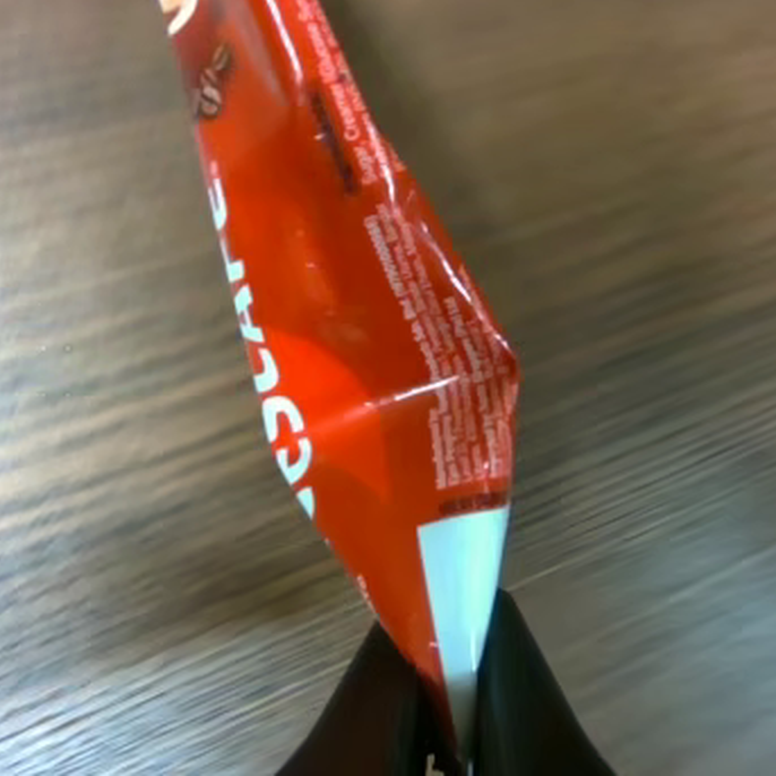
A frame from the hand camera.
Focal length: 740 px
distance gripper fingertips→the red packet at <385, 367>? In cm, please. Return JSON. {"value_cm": 3.9}
